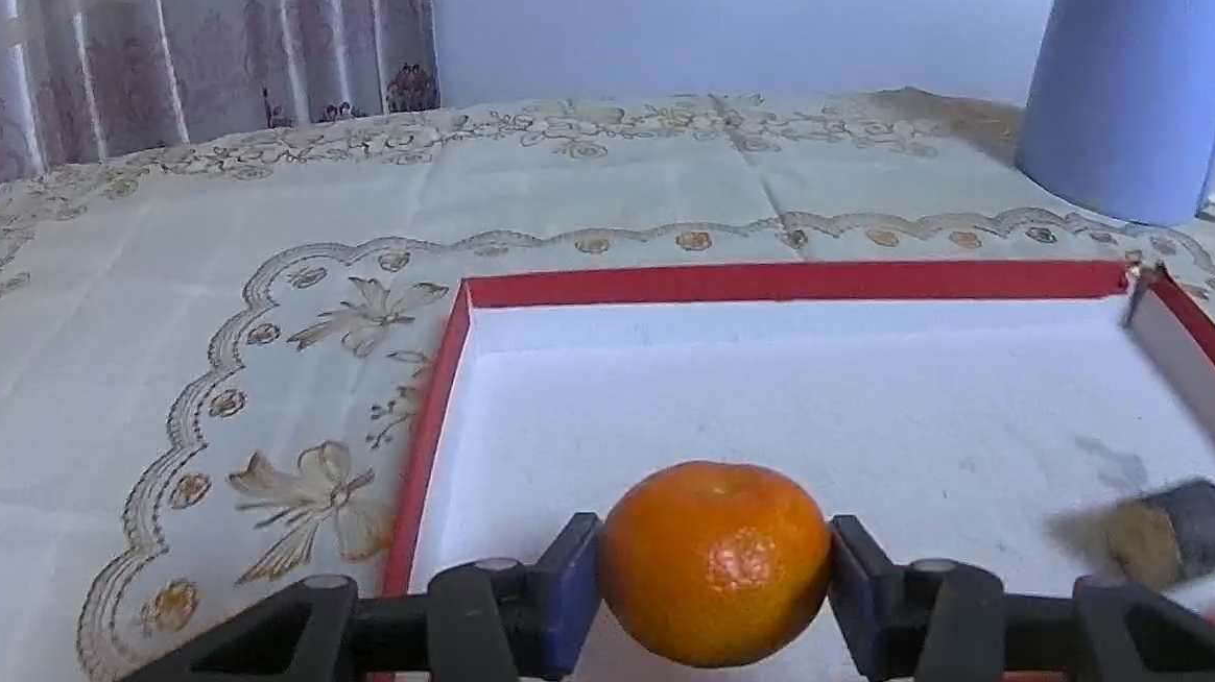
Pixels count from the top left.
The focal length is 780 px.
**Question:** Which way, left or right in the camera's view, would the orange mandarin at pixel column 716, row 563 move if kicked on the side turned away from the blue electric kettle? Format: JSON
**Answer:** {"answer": "right"}

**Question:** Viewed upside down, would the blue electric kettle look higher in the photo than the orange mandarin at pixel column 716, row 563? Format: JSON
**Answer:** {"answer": "no"}

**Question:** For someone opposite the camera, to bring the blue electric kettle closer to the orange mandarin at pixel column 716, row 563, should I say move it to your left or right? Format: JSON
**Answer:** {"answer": "right"}

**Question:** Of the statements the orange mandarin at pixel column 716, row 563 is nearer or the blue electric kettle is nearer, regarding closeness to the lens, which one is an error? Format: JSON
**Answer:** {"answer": "the blue electric kettle is nearer"}

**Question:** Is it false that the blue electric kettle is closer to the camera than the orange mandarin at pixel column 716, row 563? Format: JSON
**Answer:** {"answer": "yes"}

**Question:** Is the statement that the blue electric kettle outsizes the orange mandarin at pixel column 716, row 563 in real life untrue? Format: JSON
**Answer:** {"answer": "no"}

